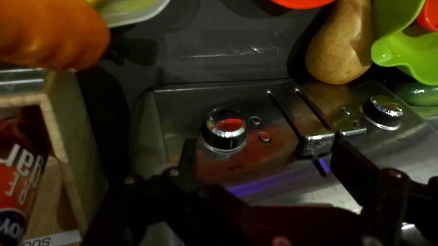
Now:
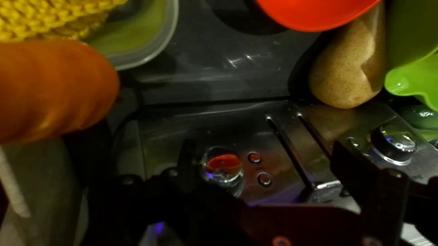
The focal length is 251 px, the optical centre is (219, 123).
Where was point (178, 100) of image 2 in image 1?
[187, 80]
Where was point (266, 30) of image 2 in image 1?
[264, 14]
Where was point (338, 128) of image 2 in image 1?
[332, 100]
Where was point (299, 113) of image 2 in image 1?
[296, 89]
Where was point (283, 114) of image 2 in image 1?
[281, 89]
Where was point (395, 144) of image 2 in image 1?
[385, 111]
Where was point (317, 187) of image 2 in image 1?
[310, 138]
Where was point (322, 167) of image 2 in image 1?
[317, 129]
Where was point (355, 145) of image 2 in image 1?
[348, 113]
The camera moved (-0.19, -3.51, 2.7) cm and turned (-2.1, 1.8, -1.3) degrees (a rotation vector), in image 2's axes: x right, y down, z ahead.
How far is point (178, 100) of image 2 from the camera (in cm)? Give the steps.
Same point in image 1: (187, 80)
Lens distortion: small
With the camera's turn undone = (187, 80) rotated by (2.1, -1.8, 1.3) degrees = (180, 69)
Parallax in y = 69 - 100 = -31 px
Pixels from centre = 69 - 123 = -54 px
Depth = (focal length × move down - pixels from centre × move ahead) / parallax = (251 × (-3.51) - (-54) × 2.7) / (-31) = (-881.01 - (-145.8)) / (-31) = -735.21 / (-31) = 23.7 cm
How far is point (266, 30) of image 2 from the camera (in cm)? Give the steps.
Same point in image 1: (264, 14)
Lens distortion: small
With the camera's turn undone = (264, 14) rotated by (2.1, -1.8, 1.3) degrees = (259, 4)
Parallax in y = 4 - 30 = -26 px
Pixels from centre = 4 - 123 = -119 px
Depth = (focal length × move down - pixels from centre × move ahead) / parallax = (251 × (-3.51) - (-119) × 2.7) / (-26) = (-881.01 - (-321.3)) / (-26) = -559.71 / (-26) = 21.5 cm
